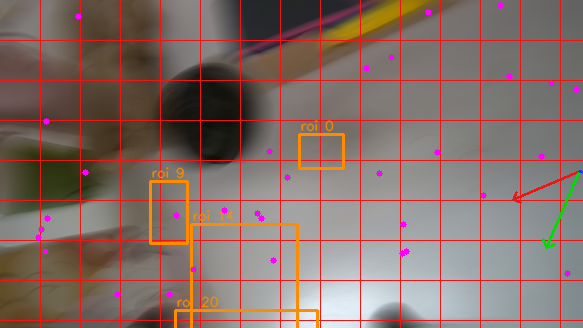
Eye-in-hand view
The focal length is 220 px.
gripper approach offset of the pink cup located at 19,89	206 millimetres.
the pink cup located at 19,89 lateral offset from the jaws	Left: 277 millimetres.
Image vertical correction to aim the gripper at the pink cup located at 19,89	Up.
